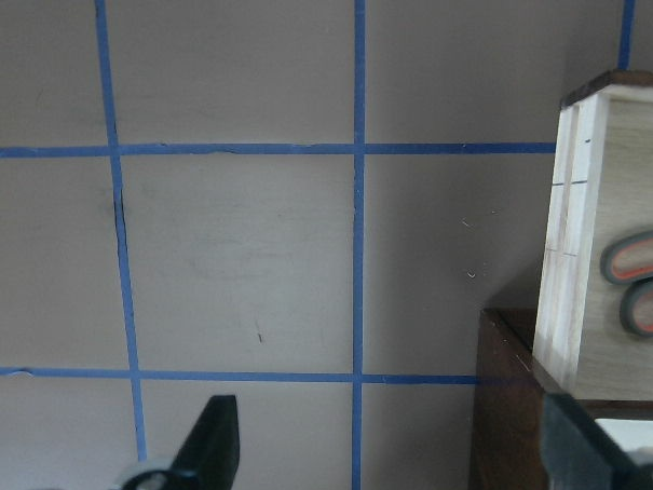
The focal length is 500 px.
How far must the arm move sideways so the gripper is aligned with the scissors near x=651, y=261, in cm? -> 20.8 cm right
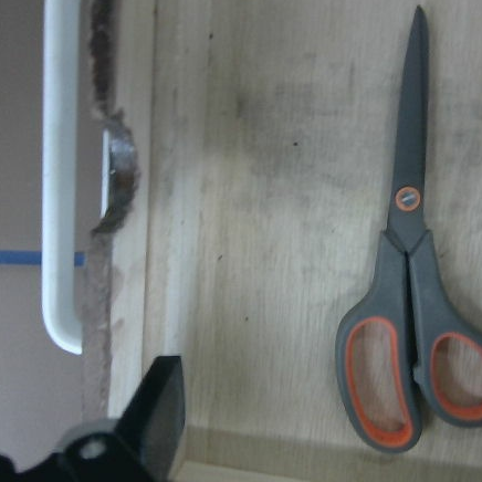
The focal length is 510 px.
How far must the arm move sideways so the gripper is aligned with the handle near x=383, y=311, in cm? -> 2.5 cm right
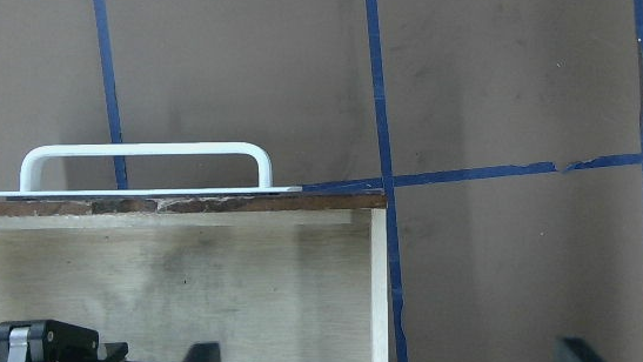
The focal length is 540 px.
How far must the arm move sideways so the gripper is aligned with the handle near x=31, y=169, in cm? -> 22.4 cm left
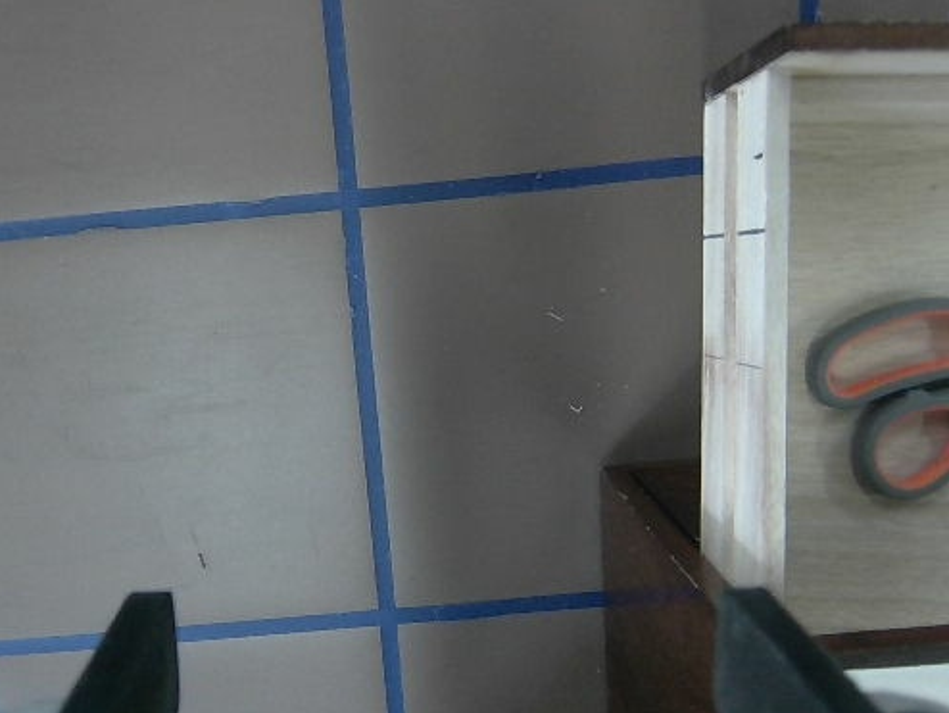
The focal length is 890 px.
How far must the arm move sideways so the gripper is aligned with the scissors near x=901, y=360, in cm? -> 19.7 cm right
